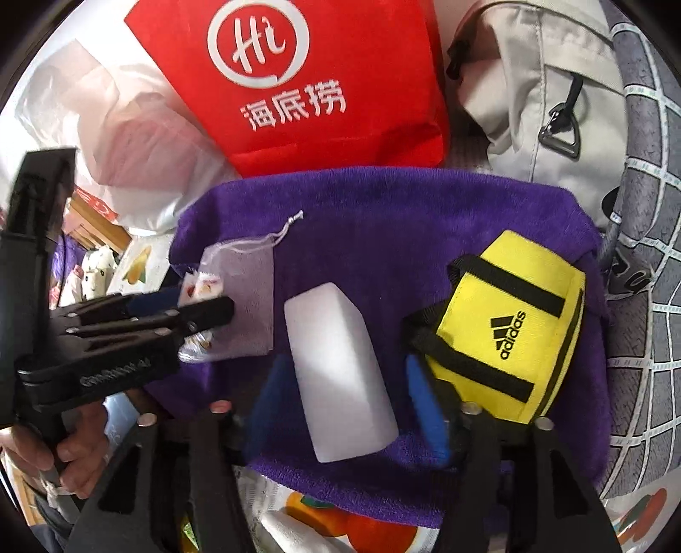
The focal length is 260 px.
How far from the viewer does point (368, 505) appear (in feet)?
0.289

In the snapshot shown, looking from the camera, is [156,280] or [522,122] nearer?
[522,122]

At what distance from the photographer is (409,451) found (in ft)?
0.394

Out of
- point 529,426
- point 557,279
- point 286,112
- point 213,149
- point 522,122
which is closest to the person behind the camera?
point 529,426

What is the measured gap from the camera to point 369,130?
173 millimetres

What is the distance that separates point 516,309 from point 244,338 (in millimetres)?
170

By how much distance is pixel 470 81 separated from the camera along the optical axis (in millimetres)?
138

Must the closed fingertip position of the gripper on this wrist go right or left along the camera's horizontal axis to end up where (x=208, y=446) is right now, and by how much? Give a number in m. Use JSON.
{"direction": "left", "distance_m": 0.039}

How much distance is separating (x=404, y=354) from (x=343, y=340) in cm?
5.4

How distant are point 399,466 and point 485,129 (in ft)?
0.790

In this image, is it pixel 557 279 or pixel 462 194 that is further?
pixel 462 194

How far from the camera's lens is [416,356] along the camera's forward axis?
0.110m

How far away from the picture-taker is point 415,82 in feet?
0.421

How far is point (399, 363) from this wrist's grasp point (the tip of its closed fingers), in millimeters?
35

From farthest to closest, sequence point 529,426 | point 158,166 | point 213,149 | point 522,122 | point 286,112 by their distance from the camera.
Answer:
point 213,149 > point 158,166 > point 286,112 > point 522,122 > point 529,426

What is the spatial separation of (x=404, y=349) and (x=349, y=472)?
76 millimetres

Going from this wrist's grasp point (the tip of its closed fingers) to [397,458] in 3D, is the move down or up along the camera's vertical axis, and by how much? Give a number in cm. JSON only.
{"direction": "down", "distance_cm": 5.6}

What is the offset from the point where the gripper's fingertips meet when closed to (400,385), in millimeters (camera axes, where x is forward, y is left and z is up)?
(11, -30, -18)

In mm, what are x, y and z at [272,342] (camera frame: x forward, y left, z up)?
(175, 52, -37)

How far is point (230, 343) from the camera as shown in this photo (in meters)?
0.169

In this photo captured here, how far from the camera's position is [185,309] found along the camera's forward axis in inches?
5.02

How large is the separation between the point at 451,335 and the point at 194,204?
10.47 inches

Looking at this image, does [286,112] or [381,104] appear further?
[286,112]

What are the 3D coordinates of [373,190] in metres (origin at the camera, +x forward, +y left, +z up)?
(0.189, -0.021, 0.075)

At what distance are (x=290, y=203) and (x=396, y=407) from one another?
0.182 m

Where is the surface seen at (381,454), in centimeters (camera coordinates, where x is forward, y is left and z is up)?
(12.4, -1.9, -9.1)

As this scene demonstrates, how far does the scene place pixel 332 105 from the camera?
0.523 feet
